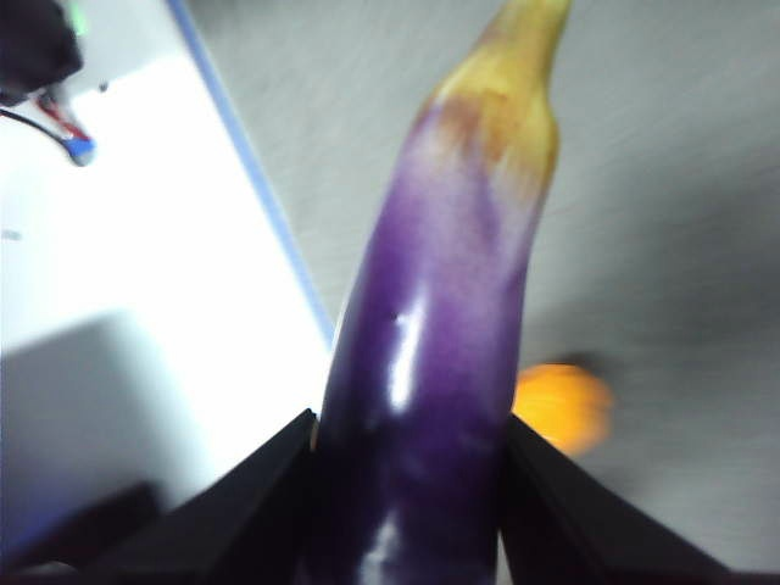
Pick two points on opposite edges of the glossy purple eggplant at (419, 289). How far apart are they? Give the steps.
True size: about 3.0 cm
Opposite edges: (356, 280), (523, 305)
Apparent size = sqrt((523 - 356)^2 + (305 - 280)^2) = 169 px
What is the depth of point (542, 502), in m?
0.082
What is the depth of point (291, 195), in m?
0.312
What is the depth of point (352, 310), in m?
0.097
